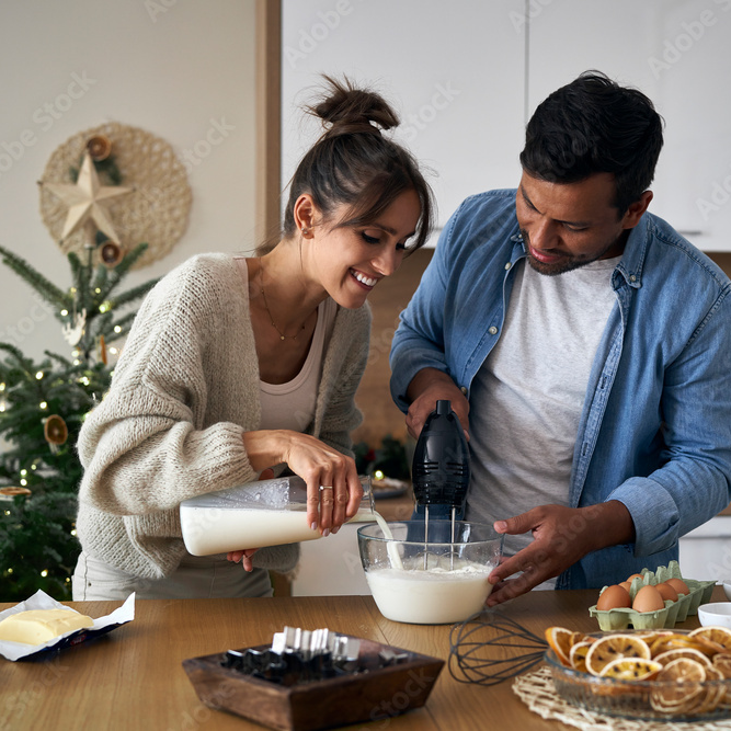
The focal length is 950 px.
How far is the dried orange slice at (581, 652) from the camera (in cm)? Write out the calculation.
Opposite edges: (585, 636), (578, 671)
Physical size ~ 3.7 cm
Size in pixels = sqrt((585 - 578)**2 + (671 - 636)**2) = 36 px
Distance from the camera = focal length * physical size / size in pixels = 950 * 3.7 / 36 = 97.6 cm
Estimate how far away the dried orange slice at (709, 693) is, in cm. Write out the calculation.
Opposite edges: (714, 667), (701, 713)
Physical size ~ 4.6 cm
Size in pixels = sqrt((714 - 701)**2 + (713 - 667)**2) = 48 px
Distance from the camera = focal length * physical size / size in pixels = 950 * 4.6 / 48 = 91.0 cm
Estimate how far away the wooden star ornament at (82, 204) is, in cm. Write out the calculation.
Opposite edges: (84, 153), (118, 245)
Physical size ~ 30.9 cm
Size in pixels = sqrt((118 - 84)**2 + (245 - 153)**2) = 98 px
Distance from the camera = focal length * physical size / size in pixels = 950 * 30.9 / 98 = 299.5 cm
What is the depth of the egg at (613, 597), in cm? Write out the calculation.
Opposite edges: (596, 603), (631, 603)
Physical size ~ 4.5 cm
Size in pixels = 631 - 596 = 35 px
Distance from the camera = focal length * physical size / size in pixels = 950 * 4.5 / 35 = 122.1 cm
